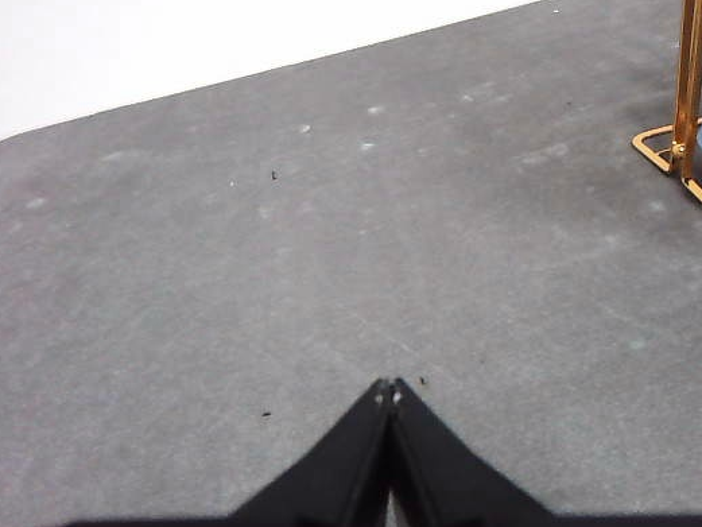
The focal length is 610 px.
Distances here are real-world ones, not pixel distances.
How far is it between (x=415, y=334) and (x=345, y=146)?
231mm

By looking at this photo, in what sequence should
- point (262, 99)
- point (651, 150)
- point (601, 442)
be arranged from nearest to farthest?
point (601, 442), point (651, 150), point (262, 99)

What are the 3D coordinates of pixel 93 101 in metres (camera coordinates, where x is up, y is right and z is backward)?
(0.175, -0.278, -0.690)

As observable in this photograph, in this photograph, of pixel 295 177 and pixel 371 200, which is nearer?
pixel 371 200

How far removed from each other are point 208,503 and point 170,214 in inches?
10.19

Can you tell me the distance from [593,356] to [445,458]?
18.9cm

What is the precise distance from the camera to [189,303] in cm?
36.3

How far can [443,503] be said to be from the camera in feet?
0.263

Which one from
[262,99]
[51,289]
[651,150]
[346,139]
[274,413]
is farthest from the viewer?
[262,99]

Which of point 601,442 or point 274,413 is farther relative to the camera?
point 274,413

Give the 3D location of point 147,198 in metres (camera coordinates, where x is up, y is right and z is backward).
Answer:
(0.050, -0.158, -0.491)

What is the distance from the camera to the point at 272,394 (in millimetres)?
288

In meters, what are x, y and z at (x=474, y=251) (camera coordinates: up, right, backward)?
(0.007, 0.069, -0.337)

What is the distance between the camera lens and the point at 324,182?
0.445 m

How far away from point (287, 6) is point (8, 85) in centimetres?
30.4

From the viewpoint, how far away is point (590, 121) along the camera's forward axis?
0.424 meters

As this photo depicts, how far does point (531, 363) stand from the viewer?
26.4 cm

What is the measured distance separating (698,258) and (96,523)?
0.995 ft

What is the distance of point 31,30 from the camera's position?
644 mm

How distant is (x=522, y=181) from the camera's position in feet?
1.260

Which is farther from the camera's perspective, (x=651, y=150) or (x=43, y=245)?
(x=43, y=245)

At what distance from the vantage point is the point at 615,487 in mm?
209

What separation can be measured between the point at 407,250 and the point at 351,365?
9.1cm
